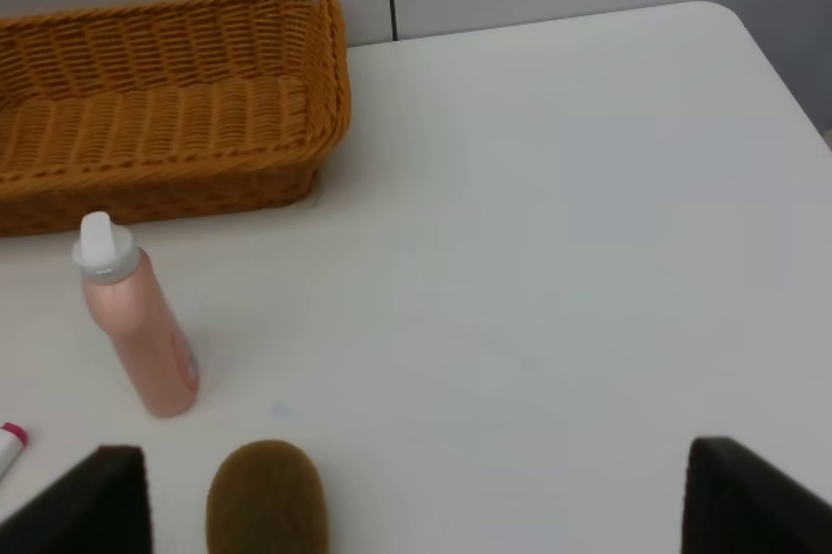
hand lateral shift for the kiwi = 2.3 inches to the left
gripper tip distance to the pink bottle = 11.6 inches
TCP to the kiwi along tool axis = 7.8 inches
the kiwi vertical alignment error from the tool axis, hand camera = 6.5 inches down
